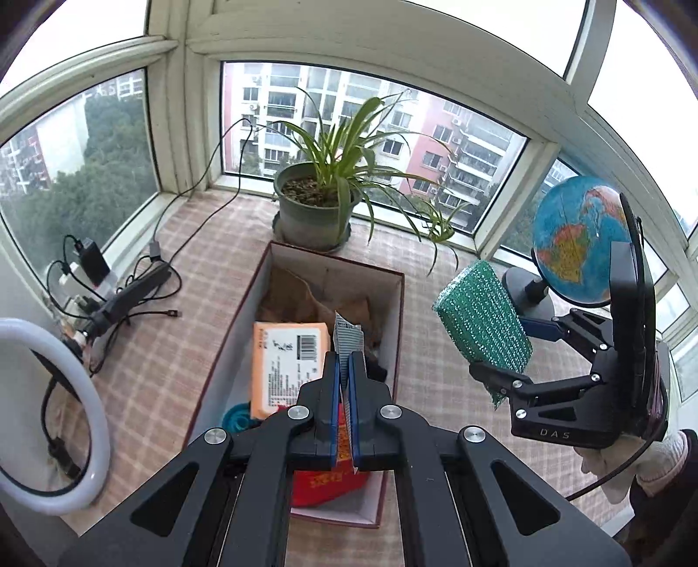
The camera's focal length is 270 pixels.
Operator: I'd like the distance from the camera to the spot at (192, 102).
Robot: That's 36.8 cm.
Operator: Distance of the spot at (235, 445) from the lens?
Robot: I'd say 6.3 cm.
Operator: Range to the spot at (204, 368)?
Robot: 31.8 cm.
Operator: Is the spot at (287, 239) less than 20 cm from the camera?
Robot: no
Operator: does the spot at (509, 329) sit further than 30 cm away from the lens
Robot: no
